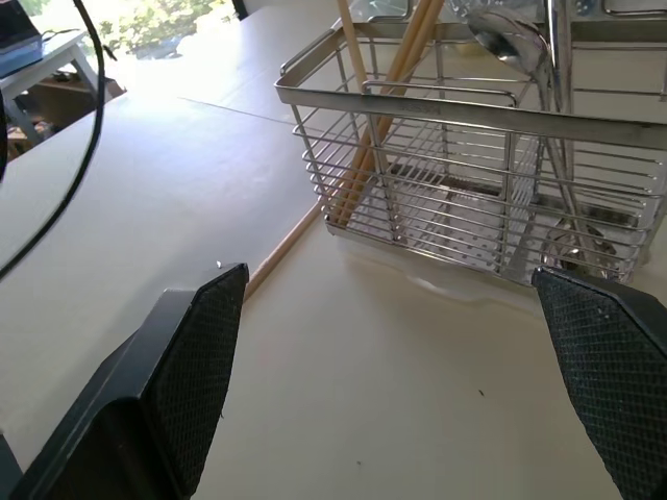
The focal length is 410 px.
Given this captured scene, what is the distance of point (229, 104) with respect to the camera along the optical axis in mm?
608

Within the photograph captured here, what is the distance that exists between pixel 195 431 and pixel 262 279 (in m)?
0.277

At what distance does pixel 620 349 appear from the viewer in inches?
2.74

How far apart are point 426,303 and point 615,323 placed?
0.219m

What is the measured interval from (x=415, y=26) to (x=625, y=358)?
0.225 meters

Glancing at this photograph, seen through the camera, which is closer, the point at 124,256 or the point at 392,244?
the point at 392,244

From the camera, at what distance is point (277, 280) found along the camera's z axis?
1.113 ft

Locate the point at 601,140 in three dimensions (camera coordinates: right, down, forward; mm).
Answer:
(106, -43, 158)

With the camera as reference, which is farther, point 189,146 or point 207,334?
point 189,146

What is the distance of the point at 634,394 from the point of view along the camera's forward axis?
0.066 m

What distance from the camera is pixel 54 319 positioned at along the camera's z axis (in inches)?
14.86

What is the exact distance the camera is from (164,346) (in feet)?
0.207

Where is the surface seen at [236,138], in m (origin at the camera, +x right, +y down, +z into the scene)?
(-0.119, -0.144, 0.531)

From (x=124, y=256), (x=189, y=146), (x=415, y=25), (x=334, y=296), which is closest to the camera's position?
(x=415, y=25)

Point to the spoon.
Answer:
[508, 36]

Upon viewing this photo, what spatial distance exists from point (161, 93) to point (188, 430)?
2.466 ft

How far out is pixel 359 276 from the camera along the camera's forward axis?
0.322m

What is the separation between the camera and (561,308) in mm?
90
